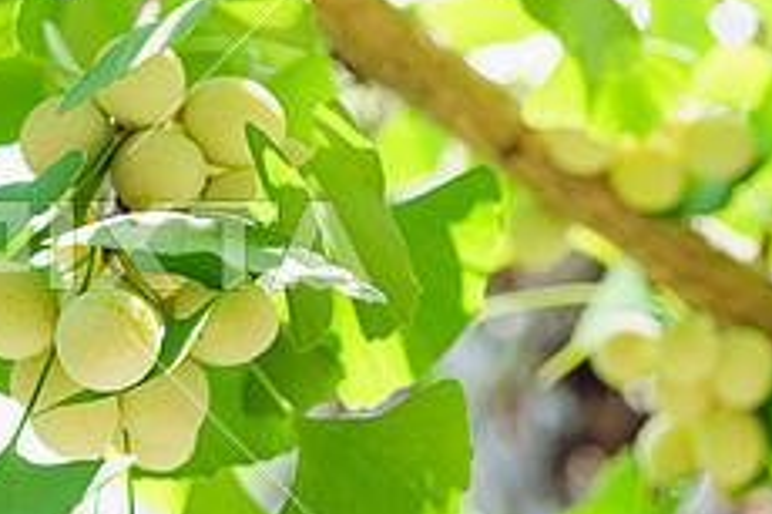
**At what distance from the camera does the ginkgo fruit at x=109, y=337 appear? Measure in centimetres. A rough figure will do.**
About 53 centimetres.

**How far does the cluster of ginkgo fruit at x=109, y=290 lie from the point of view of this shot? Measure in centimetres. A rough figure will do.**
The camera is 54 centimetres from the cluster of ginkgo fruit at x=109, y=290.

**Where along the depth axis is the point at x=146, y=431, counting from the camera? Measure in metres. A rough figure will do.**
About 0.57 metres from the camera.

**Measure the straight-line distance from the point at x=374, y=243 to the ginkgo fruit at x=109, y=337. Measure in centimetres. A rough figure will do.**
My estimate is 8 centimetres.

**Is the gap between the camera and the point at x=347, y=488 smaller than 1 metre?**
yes

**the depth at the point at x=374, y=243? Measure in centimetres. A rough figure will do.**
Approximately 58 centimetres.

